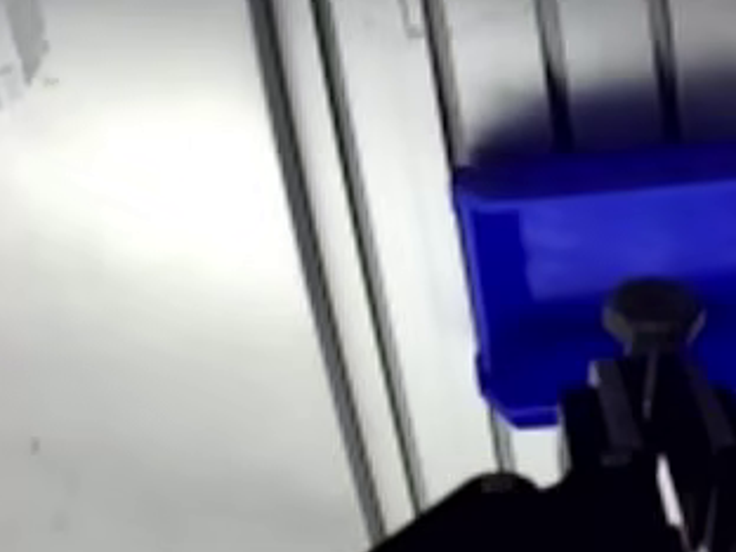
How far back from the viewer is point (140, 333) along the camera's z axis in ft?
1.522

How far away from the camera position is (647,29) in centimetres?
37.9

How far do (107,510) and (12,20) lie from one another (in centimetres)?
28.2

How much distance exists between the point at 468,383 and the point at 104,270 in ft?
0.640

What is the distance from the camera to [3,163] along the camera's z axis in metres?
0.442

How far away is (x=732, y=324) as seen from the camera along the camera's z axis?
40.5 cm

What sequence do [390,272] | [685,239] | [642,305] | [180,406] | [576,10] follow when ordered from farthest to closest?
[180,406]
[390,272]
[685,239]
[576,10]
[642,305]

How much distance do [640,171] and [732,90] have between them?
70 millimetres

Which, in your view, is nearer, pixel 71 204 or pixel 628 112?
pixel 628 112

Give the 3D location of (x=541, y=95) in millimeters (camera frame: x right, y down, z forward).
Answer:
(77, -82, 398)

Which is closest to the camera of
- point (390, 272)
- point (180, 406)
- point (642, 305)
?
point (642, 305)

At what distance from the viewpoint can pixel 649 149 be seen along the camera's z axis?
0.386m

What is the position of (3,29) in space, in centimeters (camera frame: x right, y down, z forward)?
(-18.4, -12.2, 41.5)

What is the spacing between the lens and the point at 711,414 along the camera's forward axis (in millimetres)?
145

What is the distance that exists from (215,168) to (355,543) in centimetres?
21.9

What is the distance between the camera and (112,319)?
0.464 meters

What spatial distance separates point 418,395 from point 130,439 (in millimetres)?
165

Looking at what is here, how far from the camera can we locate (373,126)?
0.416m

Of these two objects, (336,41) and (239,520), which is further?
(239,520)

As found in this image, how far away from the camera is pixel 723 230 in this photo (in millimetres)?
405

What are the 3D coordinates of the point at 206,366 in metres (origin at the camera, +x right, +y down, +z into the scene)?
(-0.084, 0.046, 0.464)

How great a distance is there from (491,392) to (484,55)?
151 millimetres

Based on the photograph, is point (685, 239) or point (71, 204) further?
point (71, 204)
